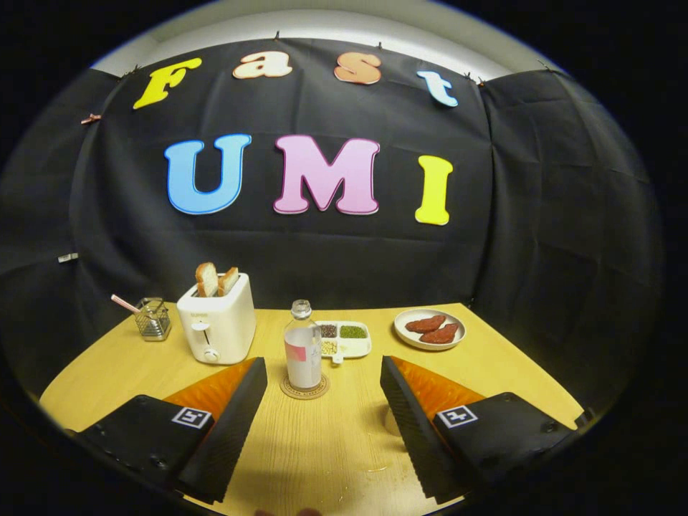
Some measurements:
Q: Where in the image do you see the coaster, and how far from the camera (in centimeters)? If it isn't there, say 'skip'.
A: <304, 390>, 34.2 centimetres
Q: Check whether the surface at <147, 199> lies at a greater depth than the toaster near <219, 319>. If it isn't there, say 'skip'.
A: yes
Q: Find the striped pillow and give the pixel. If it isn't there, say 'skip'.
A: skip
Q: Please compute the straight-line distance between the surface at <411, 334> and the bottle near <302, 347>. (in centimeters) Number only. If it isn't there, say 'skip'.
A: 34.6
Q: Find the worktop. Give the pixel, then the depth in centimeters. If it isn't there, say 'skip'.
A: <509, 373>, 36.4 centimetres
